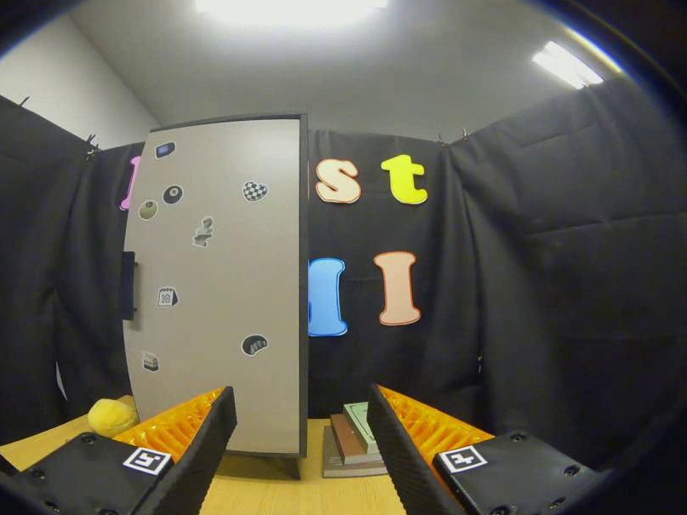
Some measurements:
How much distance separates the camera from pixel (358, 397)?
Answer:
92.4 cm.
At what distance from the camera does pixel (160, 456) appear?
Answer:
5.1 cm.
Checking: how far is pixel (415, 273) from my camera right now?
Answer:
102.2 cm.
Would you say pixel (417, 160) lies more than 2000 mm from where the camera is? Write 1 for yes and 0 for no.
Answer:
0
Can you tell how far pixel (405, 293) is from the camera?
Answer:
100.3 cm.
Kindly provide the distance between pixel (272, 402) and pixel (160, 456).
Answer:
43.4 cm.
